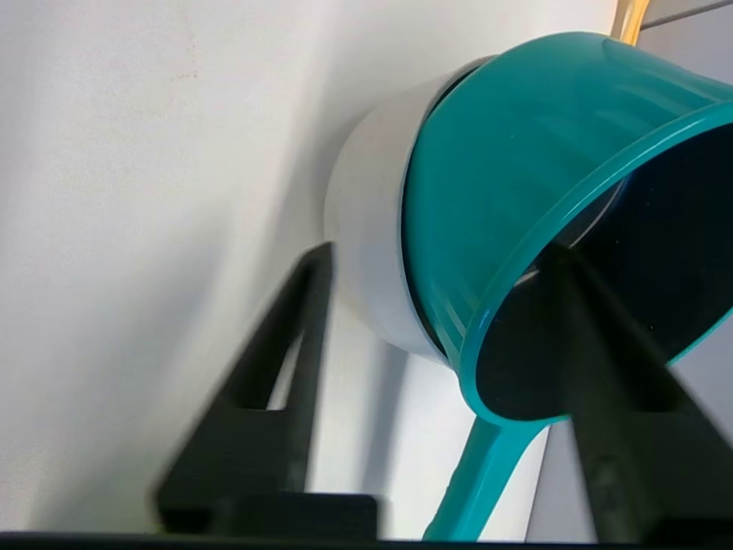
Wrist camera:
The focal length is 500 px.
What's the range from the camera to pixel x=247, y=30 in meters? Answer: Roughly 0.196 m.
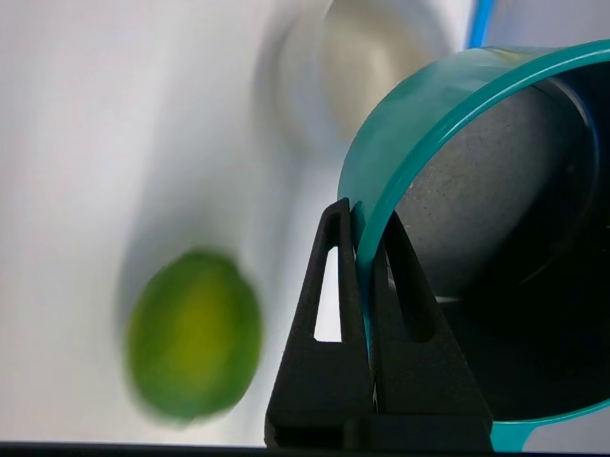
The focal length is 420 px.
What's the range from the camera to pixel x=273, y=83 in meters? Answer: Roughly 0.292 m.
